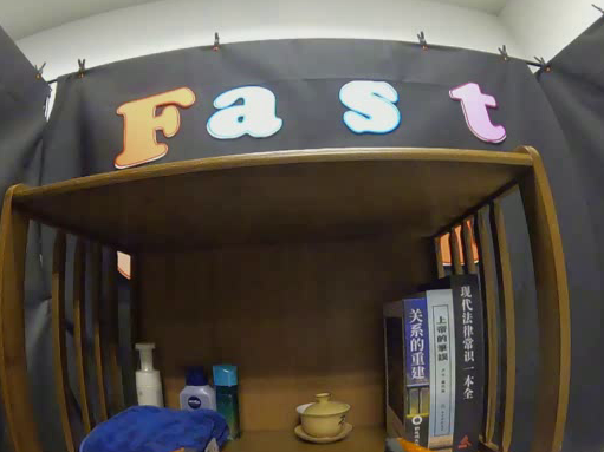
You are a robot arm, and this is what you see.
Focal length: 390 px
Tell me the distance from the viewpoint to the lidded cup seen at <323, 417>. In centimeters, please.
51.3 cm.
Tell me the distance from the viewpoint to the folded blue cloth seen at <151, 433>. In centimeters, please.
41.8 cm.
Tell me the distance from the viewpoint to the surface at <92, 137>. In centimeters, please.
126.5 cm.
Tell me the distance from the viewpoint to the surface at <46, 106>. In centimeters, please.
128.1 cm.
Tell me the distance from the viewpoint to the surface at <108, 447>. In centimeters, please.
37.6 cm.
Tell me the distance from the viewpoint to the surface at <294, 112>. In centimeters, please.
134.3 cm.
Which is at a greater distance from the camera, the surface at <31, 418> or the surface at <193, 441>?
The surface at <193, 441>.
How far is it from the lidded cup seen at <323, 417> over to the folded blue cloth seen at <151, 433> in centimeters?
25.7 cm.
